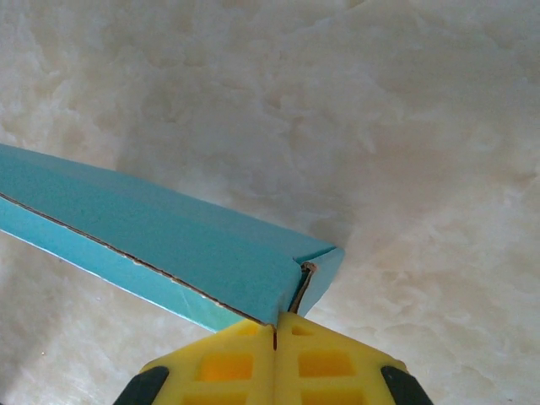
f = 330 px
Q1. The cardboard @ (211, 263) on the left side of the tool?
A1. yes

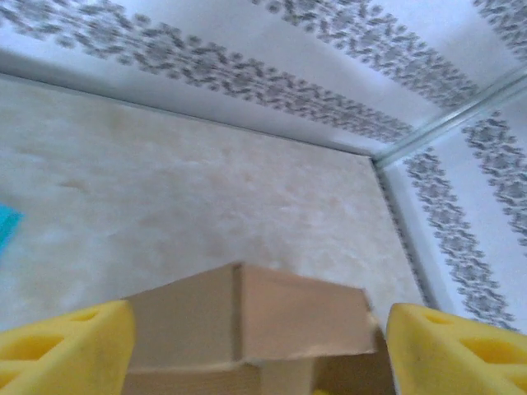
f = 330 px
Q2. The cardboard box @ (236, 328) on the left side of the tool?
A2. yes

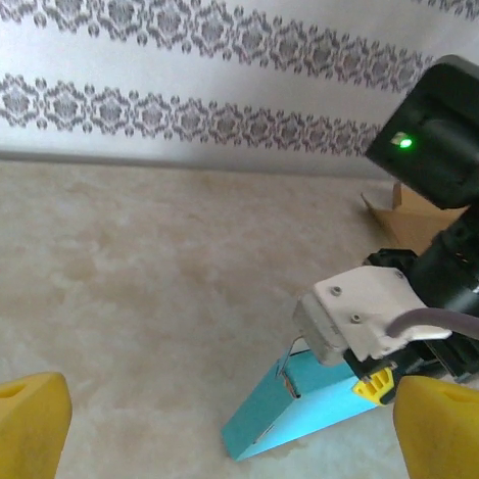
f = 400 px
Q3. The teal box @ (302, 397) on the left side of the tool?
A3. no

